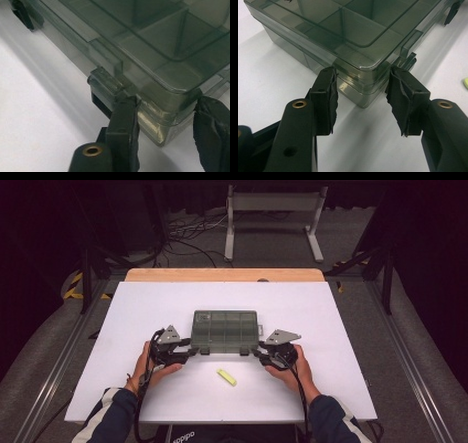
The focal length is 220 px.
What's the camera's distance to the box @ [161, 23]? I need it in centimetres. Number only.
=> 12.7
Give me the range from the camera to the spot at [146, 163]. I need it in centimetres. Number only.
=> 12.0
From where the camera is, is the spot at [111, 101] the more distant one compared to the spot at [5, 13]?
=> No
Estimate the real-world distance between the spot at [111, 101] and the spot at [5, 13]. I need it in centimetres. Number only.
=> 15.5
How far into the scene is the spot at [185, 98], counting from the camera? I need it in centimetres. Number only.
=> 8.5
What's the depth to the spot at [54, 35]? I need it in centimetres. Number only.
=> 16.7
